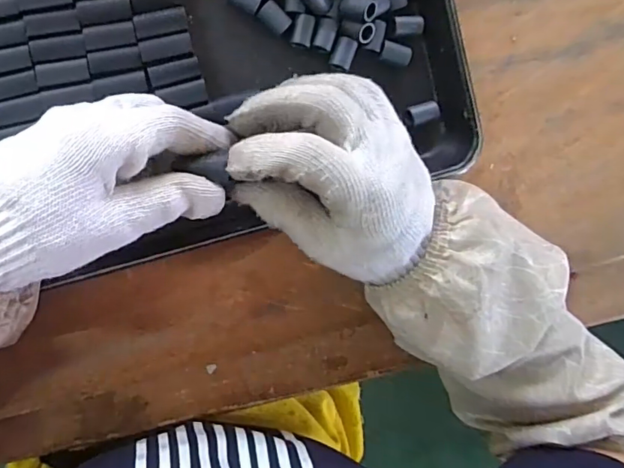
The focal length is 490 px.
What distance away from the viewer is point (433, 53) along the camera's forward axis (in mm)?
338

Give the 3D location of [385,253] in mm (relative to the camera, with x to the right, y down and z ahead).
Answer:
(36, 8, 264)

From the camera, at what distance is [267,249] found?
0.328 metres

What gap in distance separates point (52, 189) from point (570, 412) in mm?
344

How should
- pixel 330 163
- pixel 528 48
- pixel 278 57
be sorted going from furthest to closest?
pixel 528 48 > pixel 278 57 > pixel 330 163

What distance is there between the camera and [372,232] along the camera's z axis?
0.831ft

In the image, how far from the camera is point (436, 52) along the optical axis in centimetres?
33.5

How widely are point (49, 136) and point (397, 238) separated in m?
0.175

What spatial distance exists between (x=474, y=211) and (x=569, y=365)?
12.6cm

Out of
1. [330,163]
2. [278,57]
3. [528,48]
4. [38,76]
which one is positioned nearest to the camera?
[330,163]

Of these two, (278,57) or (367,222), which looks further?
(278,57)

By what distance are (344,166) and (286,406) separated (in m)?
0.280

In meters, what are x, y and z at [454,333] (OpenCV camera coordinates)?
(0.075, 0.052, 0.295)

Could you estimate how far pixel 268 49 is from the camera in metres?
0.312

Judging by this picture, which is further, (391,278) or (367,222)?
(391,278)

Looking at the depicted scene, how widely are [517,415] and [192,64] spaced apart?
1.037 ft

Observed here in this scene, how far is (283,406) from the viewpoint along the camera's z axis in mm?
444

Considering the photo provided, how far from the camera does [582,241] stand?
0.406 metres

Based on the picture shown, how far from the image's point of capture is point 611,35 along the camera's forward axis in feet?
1.253

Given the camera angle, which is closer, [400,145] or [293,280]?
[400,145]

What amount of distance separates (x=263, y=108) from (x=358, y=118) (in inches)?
1.86

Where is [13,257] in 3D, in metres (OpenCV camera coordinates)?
(-0.130, 0.010, 0.199)

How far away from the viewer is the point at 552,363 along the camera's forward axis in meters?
0.352
